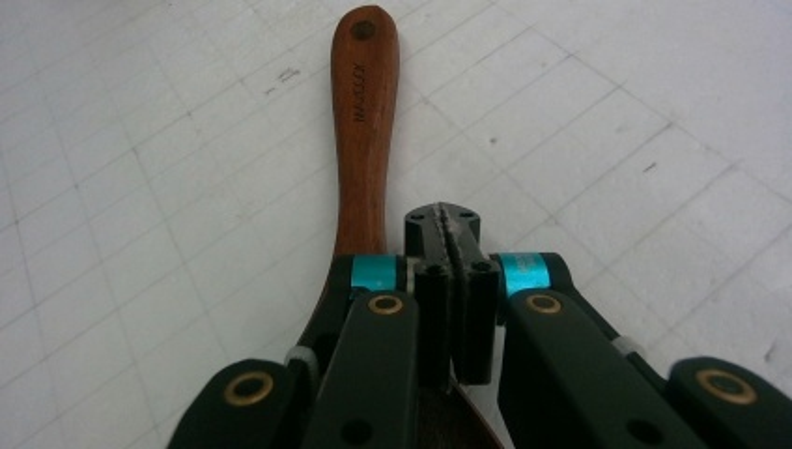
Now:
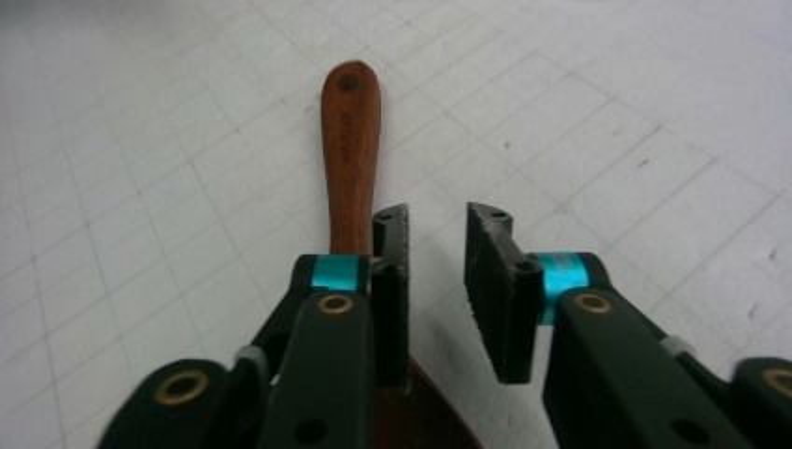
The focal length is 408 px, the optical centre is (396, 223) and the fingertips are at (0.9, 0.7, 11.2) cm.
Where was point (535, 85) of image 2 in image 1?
[529, 68]
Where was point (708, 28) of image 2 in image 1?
[733, 5]
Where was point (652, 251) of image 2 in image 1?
[655, 276]
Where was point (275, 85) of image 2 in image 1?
[233, 60]
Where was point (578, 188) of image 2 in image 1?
[573, 195]
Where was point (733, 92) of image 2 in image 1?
[758, 84]
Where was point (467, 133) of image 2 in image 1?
[448, 125]
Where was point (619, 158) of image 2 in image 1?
[622, 160]
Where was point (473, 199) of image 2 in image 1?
[447, 201]
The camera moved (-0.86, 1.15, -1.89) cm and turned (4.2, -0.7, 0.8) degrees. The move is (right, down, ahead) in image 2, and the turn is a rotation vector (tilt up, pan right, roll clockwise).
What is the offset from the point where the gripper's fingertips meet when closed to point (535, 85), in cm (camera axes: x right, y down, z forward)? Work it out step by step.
Same point in image 1: (529, 68)
Lens distortion: small
Without the rotation = (529, 68) rotated by (-4.2, 0.7, -0.8) degrees = (529, 99)
Parallax in y = 99 - 85 = 14 px
Pixels from centre = 99 - 223 = -124 px
Depth = (focal length * move down - pixels from centre * move ahead) / parallax = (408 * 1.15 - (-124) * (-1.89)) / 14 = (469.2 - 234.36) / 14 = 234.84 / 14 = 16.8 cm
Right of the camera = (x - centre x) * depth / focal length = (535 - 396) * 16.8 / 408 = 5.7 cm
Down from the camera = (y - centre y) * depth / focal length = (85 - 223) * 16.8 / 408 = -5.7 cm
Offset = (right, down, depth) - fingertips = (5.7, -5.7, 16.8) - (0.9, 0.7, 11.2) = (4.8, -6.4, 5.6) cm
Between the fingers? no
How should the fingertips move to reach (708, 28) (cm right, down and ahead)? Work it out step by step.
Same point in image 1: (733, 5)
Lens distortion: small, but the point shifts too little to triangulate reliably
Depth by eye: about 15.7 cm
Right of the camera: about 12.2 cm
Down from the camera: about -7.6 cm
Offset = (right, down, depth) - fingertips = (12.2, -7.6, 15.7) - (0.9, 0.7, 11.2) = (11.3, -8.3, 4.5) cm
Between the fingers? no
